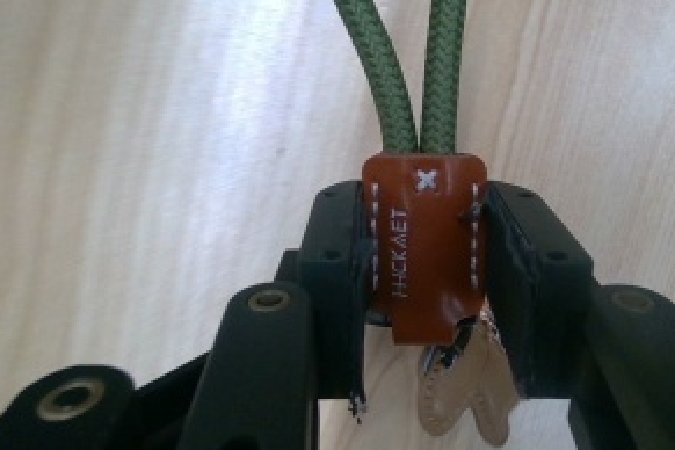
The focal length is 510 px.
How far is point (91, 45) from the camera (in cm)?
15.2
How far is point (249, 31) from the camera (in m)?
0.156
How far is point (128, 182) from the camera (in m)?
0.155
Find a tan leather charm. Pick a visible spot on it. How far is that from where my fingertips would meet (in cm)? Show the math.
Where the fingertips would meet: at (414, 210), depth ≈ 10.8 cm
Tan leather charm: at (423, 189), depth ≈ 9.9 cm
Forward = object depth − fingertip depth = 9.9 − 10.8 = -0.9 cm
Right of the fingertips ≈ 0.1 cm
Down from the fingertips ≈ -0.4 cm
Total distance = √(forward² + right² + down²) = √((-0.9)² + 0.1² + (-0.4)²) = 1.0 cm
